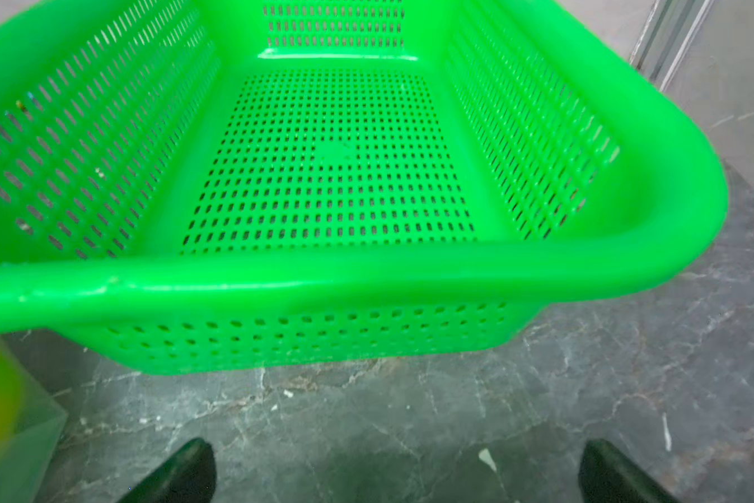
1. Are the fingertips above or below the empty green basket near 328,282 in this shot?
below
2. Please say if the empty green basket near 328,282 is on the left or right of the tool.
left
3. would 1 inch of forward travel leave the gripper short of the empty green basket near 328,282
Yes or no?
no
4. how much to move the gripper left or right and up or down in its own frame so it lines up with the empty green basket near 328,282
0.7 inches left, then 1.6 inches up
